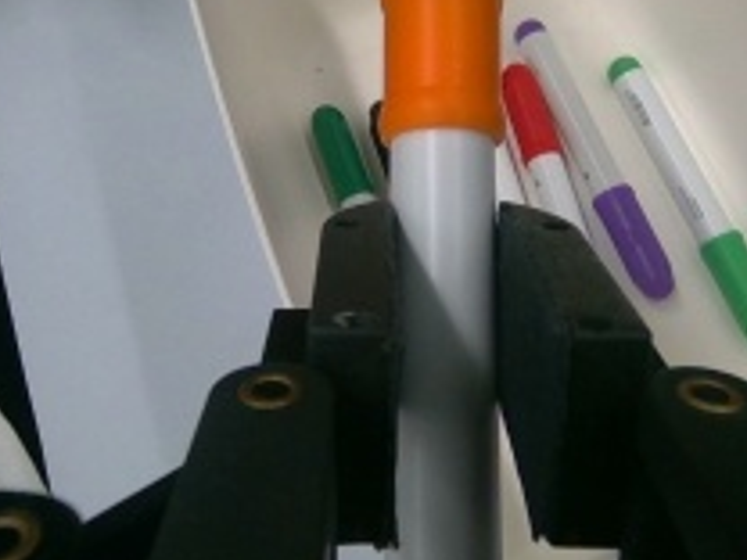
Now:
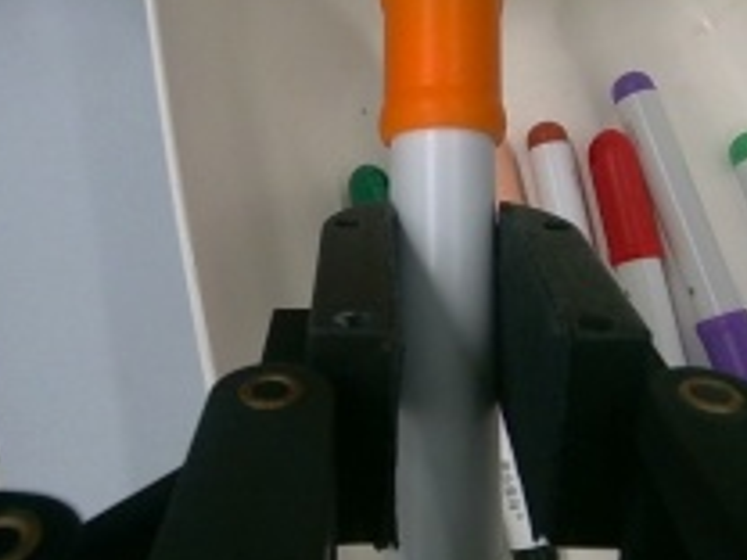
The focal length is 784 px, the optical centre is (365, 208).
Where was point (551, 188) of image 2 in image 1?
hidden
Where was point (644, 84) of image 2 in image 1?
[537, 28]
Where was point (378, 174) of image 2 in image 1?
[336, 114]
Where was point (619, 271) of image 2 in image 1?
[530, 165]
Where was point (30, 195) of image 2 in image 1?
[43, 159]
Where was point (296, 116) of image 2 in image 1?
[269, 62]
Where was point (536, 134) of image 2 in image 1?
hidden
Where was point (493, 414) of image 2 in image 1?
on the gripper
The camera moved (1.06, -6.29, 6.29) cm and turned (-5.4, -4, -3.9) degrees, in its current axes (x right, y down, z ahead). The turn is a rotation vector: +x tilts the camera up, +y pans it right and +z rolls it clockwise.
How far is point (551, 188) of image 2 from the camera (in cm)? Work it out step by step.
In image 1: hidden, so can't triangulate
Estimated depth ≈ 26.4 cm
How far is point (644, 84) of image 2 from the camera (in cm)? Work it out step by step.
In image 1: (537, 28)
Lens distortion: small
Corrected for the turn = (537, 28) rotated by (5.4, 4, 3.9) degrees = (616, -41)
Parallax in y = -41 − 84 = -125 px
Pixels from centre = -41 − 208 = -249 px
Depth = (focal length × move down − pixels from centre × move ahead) / parallax = (784 × (-6.29) − (-249) × 6.29) / (-125) = (-4931.36 − (-1566.21)) / (-125) = -3365.15 / (-125) = 26.9 cm
